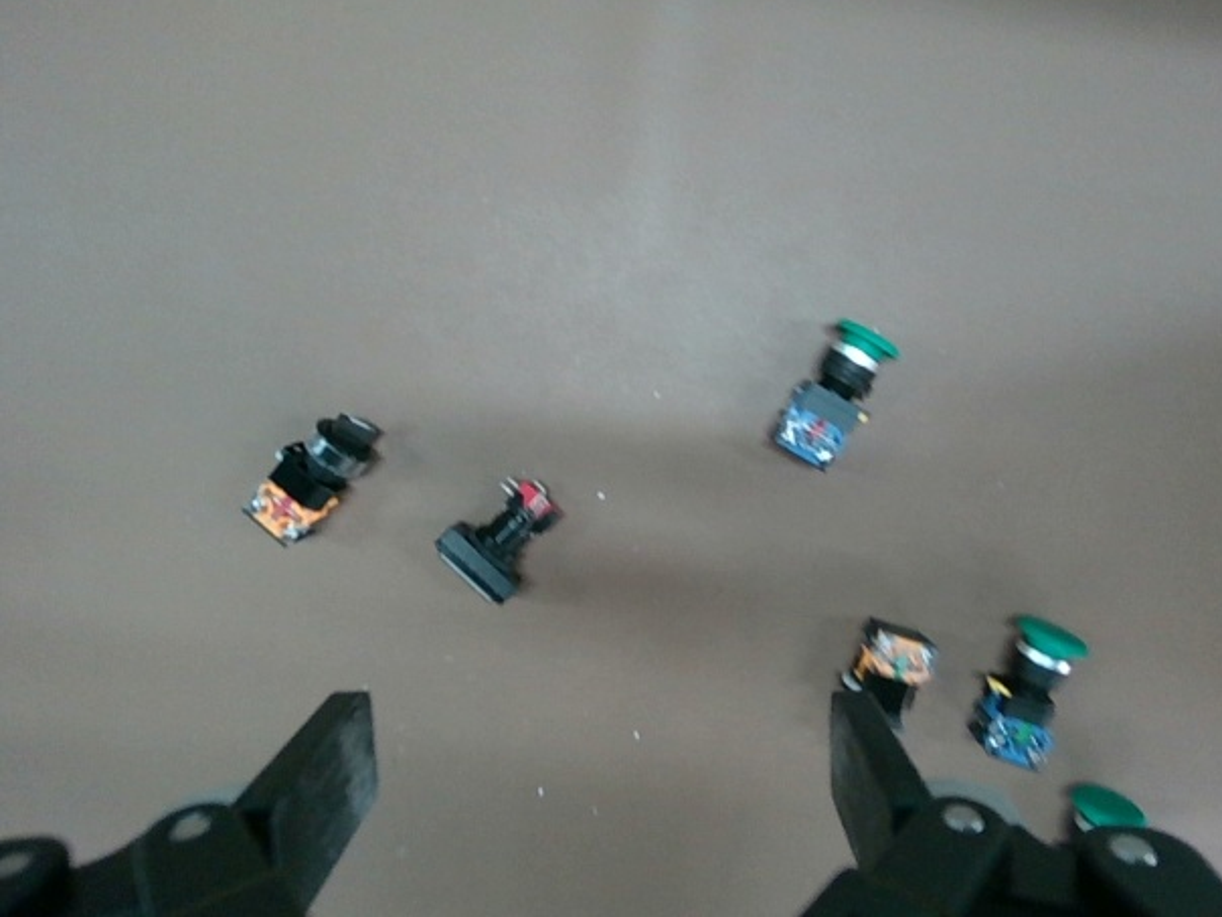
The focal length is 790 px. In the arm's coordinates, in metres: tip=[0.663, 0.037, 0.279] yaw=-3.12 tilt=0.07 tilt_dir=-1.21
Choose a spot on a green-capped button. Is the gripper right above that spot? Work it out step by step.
Green-capped button: at (1049, 638)
Spot straight below the gripper: (640, 511)
Offset right in the image ≈ 0.227 m
Offset up in the image ≈ -0.071 m
Image right, in the arm's axes = (cos(yaw), sin(yaw)) = (cos(-3.12), sin(-3.12)) = (-1.000, -0.022)
Image up, in the arm's axes = (-sin(yaw), cos(yaw)) = (0.022, -1.000)
Move = offset right × image right + offset up × image up = 0.227 × (-1.000, -0.022) + (-0.071) × (0.022, -1.000) = (-0.229, 0.066) m
New position = tip + move = (0.663, 0.037) + (-0.229, 0.066) = (0.434, 0.103) m
Distance to move = √((-0.229)² + 0.066²) = 0.238 m
Lined up (within 0.02 m)? 0.238 ≥ 0.02, so no
